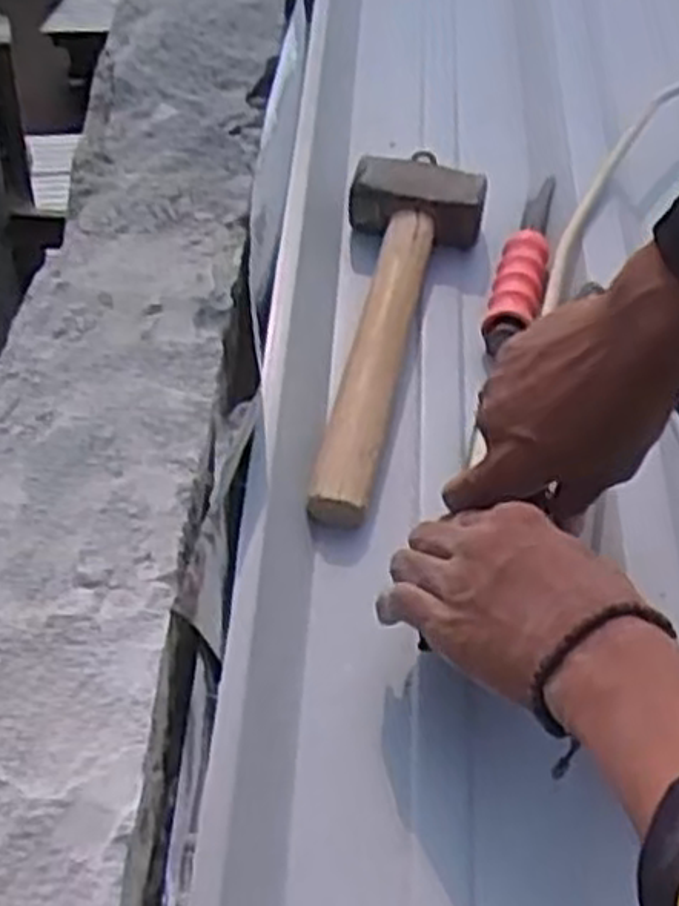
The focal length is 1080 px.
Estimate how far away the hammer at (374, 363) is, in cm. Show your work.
Edges: (419, 152), (356, 528)
Real size parallel to the image plane ≈ 23.6 cm
Apparent size = √((419 − 356)² + (528 − 152)²) = 381 px
Depth = focal length × real size / apparent size = 1080 × 23.6 / 381 = 66.9 cm
